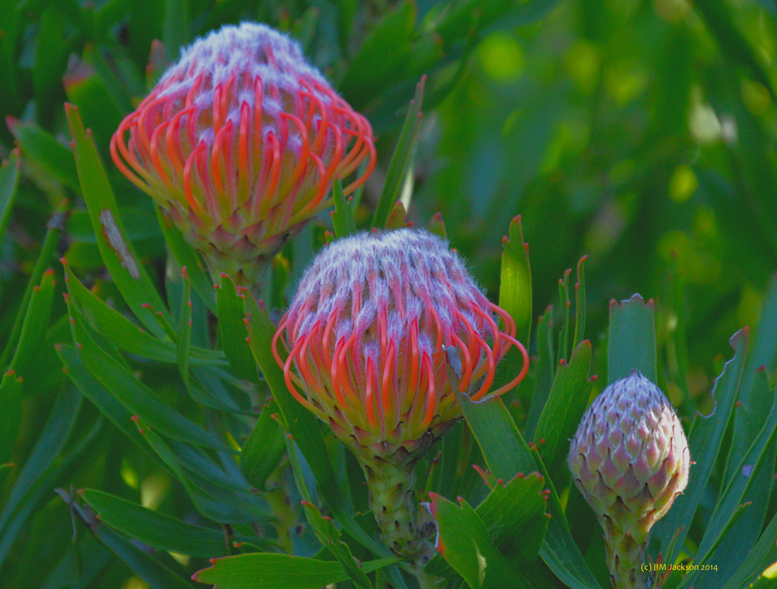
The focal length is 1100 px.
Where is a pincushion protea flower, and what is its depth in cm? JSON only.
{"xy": [391, 360], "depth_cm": 29.6}
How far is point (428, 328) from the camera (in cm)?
30.2
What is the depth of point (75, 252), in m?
0.415
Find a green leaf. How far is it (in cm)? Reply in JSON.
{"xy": [304, 426], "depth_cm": 31.7}
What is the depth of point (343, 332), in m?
0.301
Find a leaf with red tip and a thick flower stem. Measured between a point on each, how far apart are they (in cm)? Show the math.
Leaf with red tip: pixel (112, 230), depth ~ 35.5 cm
Thick flower stem: pixel (399, 509), depth ~ 33.0 cm
Offset in the image plane ~ 12.5 cm
Depth offset = 35.5 - 33.0 = 2.5 cm
Distance = sqrt(offset in the image plane**2 + depth offset**2) = sqrt(12.5**2 + 2.5**2) = 12.7 cm
